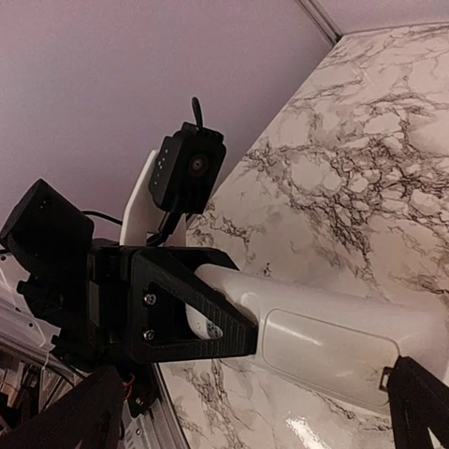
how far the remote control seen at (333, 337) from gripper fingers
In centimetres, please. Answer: About 3.6 centimetres.
